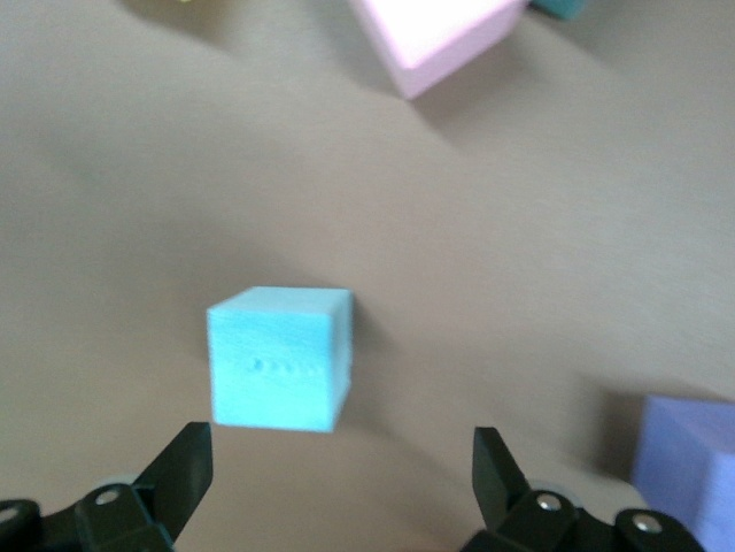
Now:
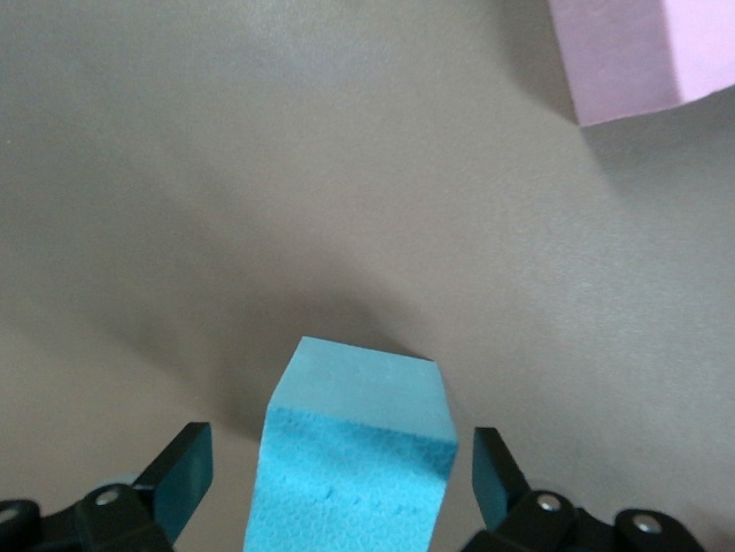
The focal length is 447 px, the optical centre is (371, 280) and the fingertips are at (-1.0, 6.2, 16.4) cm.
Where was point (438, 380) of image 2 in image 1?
[343, 296]
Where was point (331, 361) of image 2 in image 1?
[265, 294]
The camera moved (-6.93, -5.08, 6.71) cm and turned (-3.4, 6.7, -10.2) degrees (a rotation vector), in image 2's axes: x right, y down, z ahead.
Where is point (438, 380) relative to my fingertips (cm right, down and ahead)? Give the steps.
Same point in image 1: (343, 296)
Lens distortion: small
With the camera's turn undone = (343, 296) rotated by (3.4, -6.7, 10.2) degrees = (290, 260)
Disparity in x = 290 − 438 = -148 px
Pixels from centre = 290 − 371 = -81 px
Depth = (focal length × move right − pixels from centre × move ahead) / disparity = (447 × (-6.93) − (-81) × 6.71) / (-148) = (-3097.71 − (-543.51)) / (-148) = -2554.2 / (-148) = 17.3 cm
Right of the camera = (x − centre x) × depth / focal length = (438 − 371) × 17.3 / 447 = 2.6 cm
Down from the camera = (y − centre y) × depth / focal length = (380 − 280) × 17.3 / 447 = 3.9 cm
Offset = (right, down, depth) − fingertips = (2.6, 3.9, 17.3) − (-1.0, 6.2, 16.4) = (3.6, -2.3, 0.9) cm
Would the fingertips close on that exact spot? no
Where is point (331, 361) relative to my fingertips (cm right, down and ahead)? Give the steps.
Same point in image 1: (265, 294)
Lens distortion: small
With the camera's turn undone = (265, 294) rotated by (3.4, -6.7, 10.2) degrees = (210, 243)
Disparity in x = 210 − 331 = -121 px
Pixels from centre = 210 − 371 = -161 px
Depth = (focal length × move right − pixels from centre × move ahead) / disparity = (447 × (-6.93) − (-161) × 6.71) / (-121) = (-3097.71 − (-1080.31)) / (-121) = -2017.4 / (-121) = 16.7 cm
Right of the camera = (x − centre x) × depth / focal length = (331 − 371) × 16.7 / 447 = -1.5 cm
Down from the camera = (y − centre y) × depth / focal length = (361 − 280) × 16.7 / 447 = 3.0 cm
Offset = (right, down, depth) − fingertips = (-1.5, 3.0, 16.7) − (-1.0, 6.2, 16.4) = (-0.5, -3.2, 0.3) cm
Would the fingertips close on that exact spot? no
